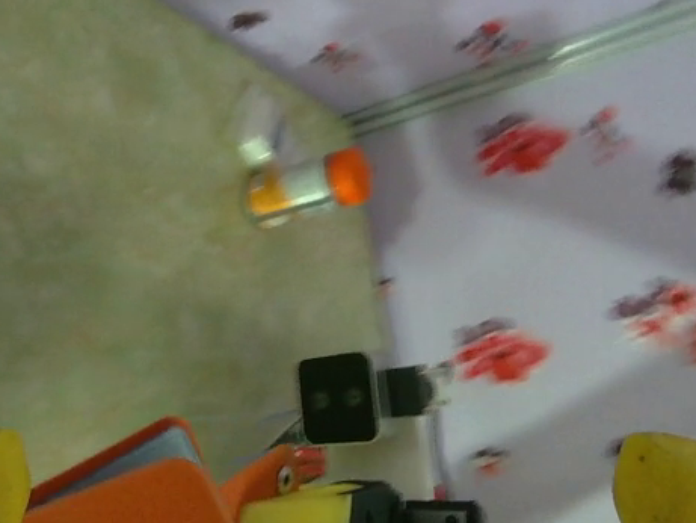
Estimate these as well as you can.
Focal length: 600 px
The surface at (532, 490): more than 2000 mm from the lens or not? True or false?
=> False.
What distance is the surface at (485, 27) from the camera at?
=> I'd estimate 700 mm.
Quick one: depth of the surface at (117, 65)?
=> Depth: 432 mm.
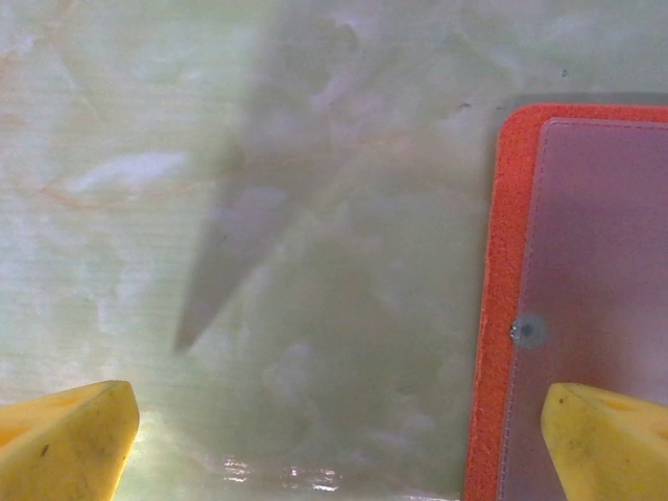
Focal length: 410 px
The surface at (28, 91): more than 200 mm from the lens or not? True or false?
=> False.
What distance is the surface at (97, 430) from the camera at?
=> I'd estimate 79 mm.
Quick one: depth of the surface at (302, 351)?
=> Depth: 99 mm.
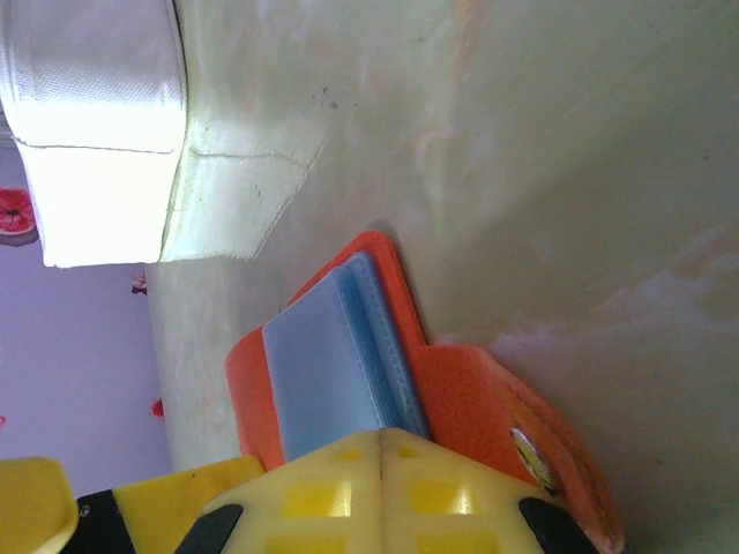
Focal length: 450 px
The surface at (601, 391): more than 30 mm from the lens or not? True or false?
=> True.
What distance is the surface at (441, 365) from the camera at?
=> I'd estimate 86 mm.
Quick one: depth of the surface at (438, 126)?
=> Depth: 87 mm.
